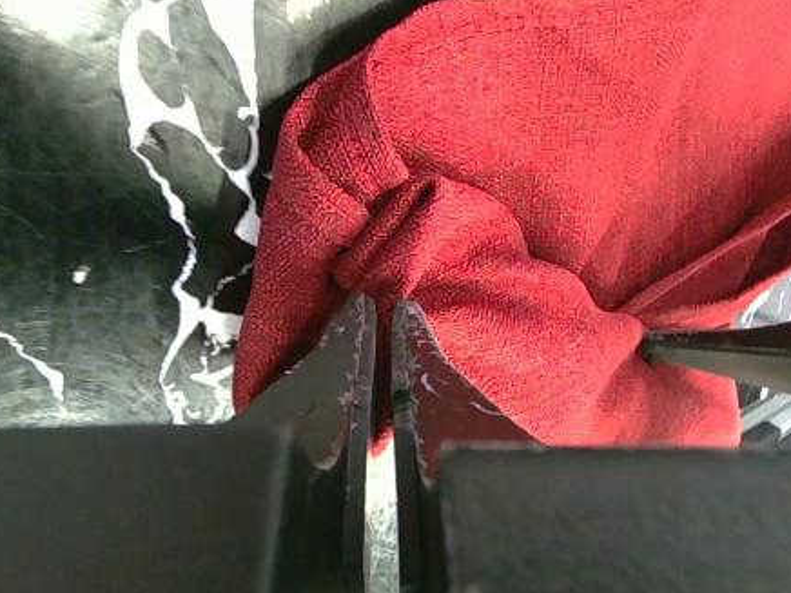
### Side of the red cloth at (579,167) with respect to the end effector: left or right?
right

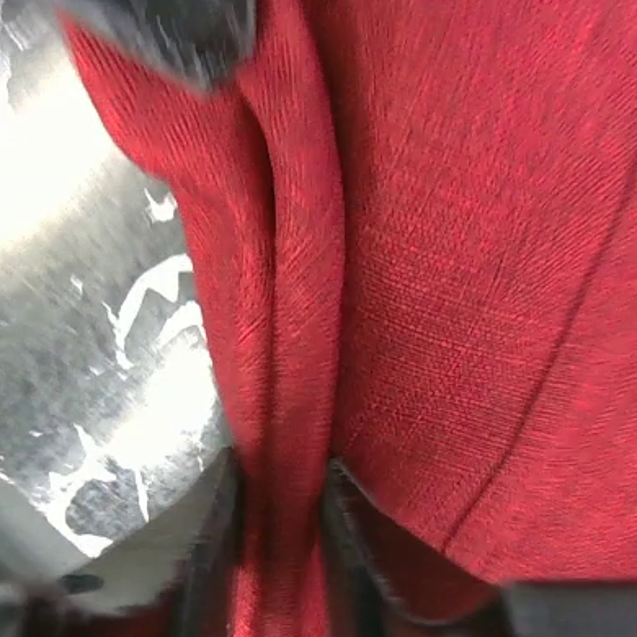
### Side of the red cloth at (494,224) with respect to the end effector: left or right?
right

